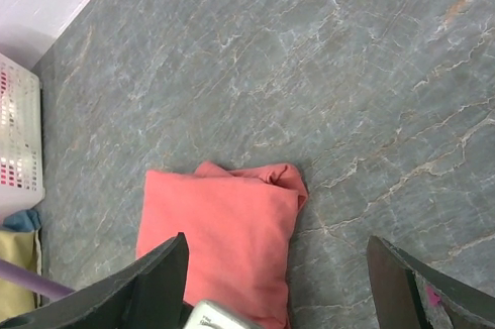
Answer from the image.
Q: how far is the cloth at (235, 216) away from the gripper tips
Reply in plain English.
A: The gap from the gripper tips to the cloth at (235, 216) is around 10 in.
